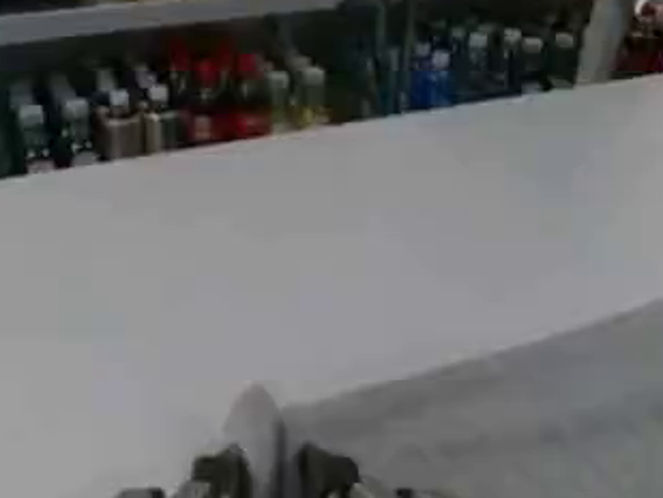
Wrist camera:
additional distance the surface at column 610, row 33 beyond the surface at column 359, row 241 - 40.4 inches.
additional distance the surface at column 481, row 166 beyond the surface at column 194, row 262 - 3.8 inches.
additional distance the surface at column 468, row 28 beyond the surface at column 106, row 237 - 43.4 inches.
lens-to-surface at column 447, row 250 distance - 12.5 inches.
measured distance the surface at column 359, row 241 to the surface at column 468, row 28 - 46.8 inches.
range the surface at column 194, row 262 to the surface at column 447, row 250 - 4.3 inches.
